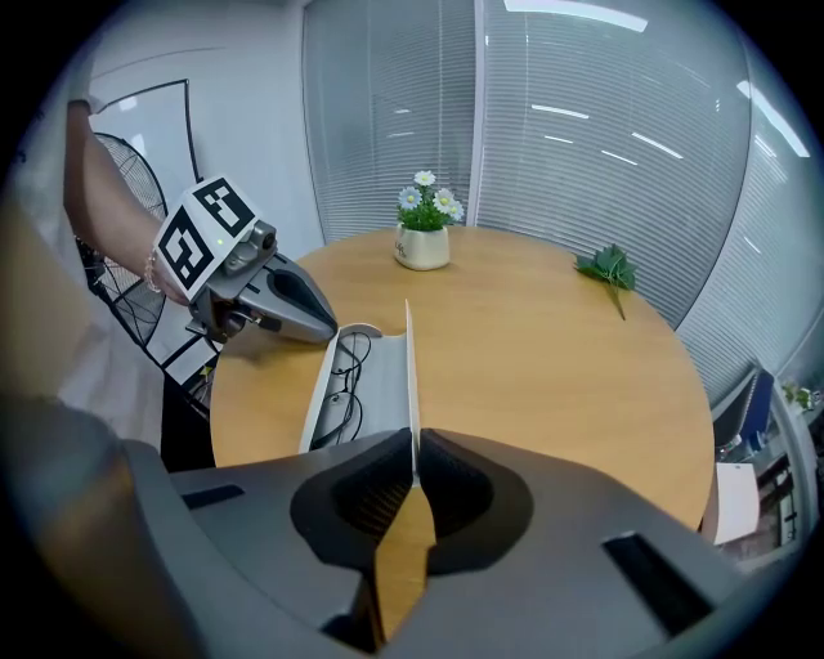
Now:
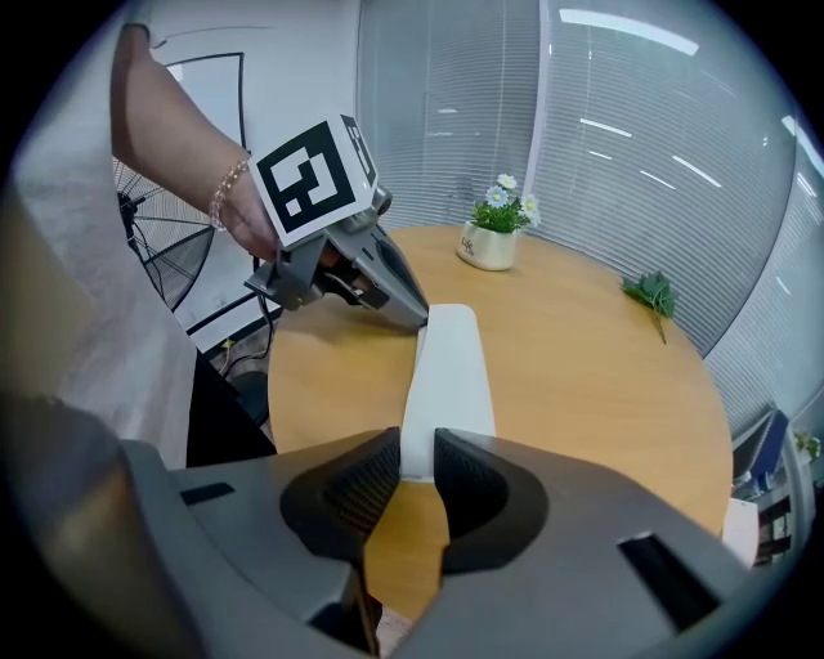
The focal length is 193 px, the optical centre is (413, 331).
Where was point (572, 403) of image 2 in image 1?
[484, 401]
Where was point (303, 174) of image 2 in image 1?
[182, 247]
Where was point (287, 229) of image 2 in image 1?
[187, 288]
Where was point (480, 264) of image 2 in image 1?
[414, 265]
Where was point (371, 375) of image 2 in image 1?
[284, 390]
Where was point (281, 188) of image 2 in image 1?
[175, 260]
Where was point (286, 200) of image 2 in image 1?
[180, 267]
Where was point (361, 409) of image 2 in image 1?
[272, 421]
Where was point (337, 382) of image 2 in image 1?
[258, 399]
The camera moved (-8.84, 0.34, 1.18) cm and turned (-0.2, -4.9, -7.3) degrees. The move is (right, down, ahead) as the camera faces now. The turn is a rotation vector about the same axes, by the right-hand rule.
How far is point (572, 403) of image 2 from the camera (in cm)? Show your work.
Same point in image 1: (484, 401)
Lens distortion: too large to triangulate
Depth by eye ≈ 16.1 cm
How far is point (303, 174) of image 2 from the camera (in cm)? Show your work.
Same point in image 1: (182, 247)
Lens distortion: too large to triangulate
Depth by eye ≈ 8.4 cm
